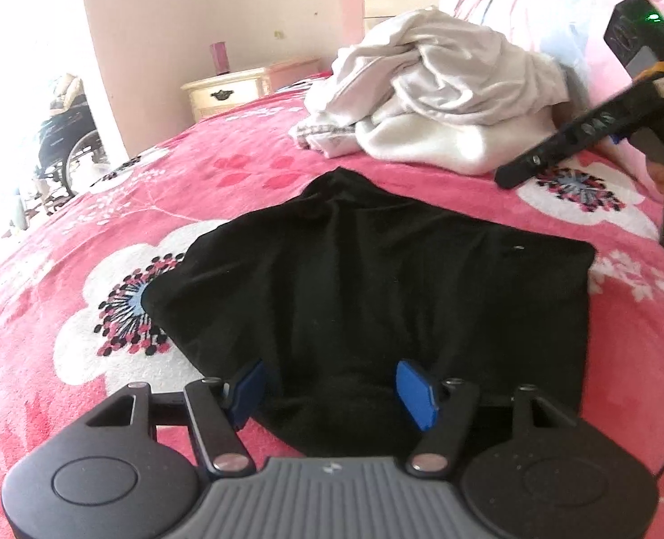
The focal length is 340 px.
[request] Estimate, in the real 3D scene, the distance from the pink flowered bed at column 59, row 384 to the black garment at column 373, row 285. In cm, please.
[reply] roughly 27.7 cm
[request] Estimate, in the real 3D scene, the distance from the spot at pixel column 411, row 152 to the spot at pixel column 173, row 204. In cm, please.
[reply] roughly 32.7 cm
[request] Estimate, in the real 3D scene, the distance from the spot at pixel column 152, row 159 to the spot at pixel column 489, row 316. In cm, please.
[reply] roughly 68.0 cm
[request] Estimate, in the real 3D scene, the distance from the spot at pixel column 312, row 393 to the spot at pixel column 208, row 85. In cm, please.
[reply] roughly 159.7 cm
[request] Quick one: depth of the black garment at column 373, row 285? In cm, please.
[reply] roughly 22.8 cm
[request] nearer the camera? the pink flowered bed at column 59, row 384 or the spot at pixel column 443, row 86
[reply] the pink flowered bed at column 59, row 384
